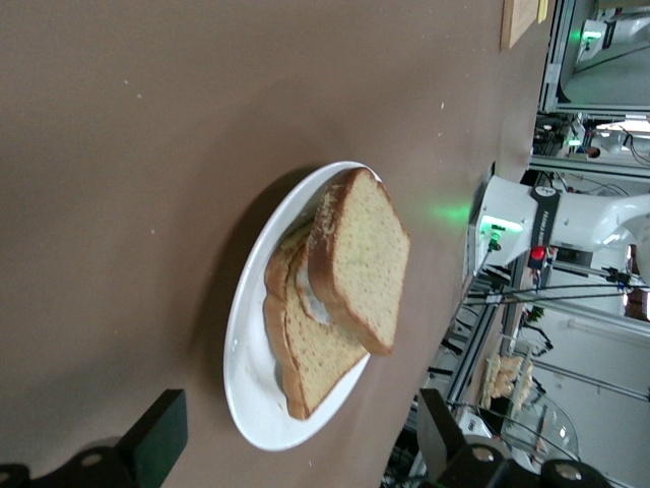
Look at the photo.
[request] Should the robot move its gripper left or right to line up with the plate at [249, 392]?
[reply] left
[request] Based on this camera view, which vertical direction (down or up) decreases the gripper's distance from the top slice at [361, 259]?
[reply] up
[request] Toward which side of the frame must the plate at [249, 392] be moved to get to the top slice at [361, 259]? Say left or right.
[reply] right
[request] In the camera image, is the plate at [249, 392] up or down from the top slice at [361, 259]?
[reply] down
